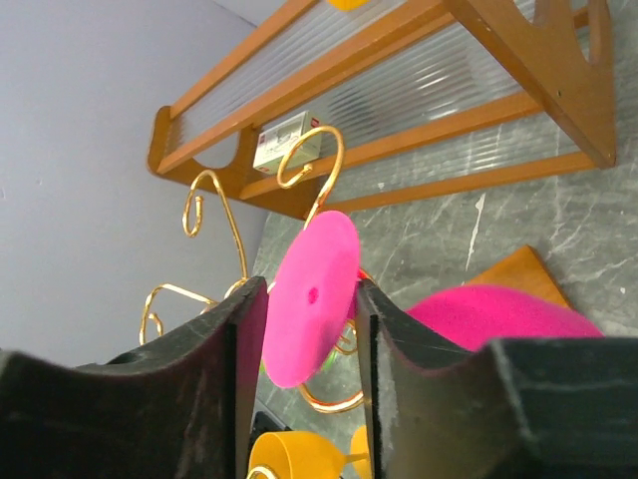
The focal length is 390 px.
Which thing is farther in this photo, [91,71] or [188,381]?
[91,71]

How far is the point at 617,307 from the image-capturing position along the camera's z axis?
1.186 feet

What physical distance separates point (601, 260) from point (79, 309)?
78.5 centimetres

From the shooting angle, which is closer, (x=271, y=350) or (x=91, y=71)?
(x=271, y=350)

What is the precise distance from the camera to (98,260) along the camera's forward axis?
702 mm

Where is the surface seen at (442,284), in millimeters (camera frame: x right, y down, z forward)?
(150, 62, 507)

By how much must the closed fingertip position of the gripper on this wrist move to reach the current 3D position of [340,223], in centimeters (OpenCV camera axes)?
(0.9, -2.2, 0.6)

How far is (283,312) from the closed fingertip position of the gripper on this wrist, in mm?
30

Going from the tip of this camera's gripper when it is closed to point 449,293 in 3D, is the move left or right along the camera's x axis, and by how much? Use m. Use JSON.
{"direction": "right", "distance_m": 0.064}

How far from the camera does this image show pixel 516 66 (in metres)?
0.252

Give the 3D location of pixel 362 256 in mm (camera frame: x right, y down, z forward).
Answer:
(59, 33, 646)

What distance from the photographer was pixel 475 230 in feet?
1.603

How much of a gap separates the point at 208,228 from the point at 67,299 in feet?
0.925

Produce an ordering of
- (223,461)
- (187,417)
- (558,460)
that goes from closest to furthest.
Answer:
1. (558,460)
2. (187,417)
3. (223,461)

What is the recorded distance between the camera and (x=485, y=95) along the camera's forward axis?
35.9 cm

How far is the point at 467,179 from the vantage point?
1.624ft

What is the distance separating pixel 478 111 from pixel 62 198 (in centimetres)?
66.4

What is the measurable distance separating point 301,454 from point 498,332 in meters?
0.326

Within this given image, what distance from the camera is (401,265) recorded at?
1.850 feet

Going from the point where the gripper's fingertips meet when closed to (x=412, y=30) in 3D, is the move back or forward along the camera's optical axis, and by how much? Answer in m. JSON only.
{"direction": "forward", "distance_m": 0.083}

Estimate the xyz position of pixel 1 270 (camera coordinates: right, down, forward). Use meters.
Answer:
(-0.521, 0.055, 0.622)

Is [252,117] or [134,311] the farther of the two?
[134,311]

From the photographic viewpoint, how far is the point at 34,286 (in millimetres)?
650

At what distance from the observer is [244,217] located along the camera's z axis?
860 millimetres

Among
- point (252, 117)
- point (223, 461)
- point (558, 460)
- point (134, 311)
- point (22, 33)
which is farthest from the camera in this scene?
point (134, 311)

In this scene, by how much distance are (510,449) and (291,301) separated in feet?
0.455

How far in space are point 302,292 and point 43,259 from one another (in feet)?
2.223
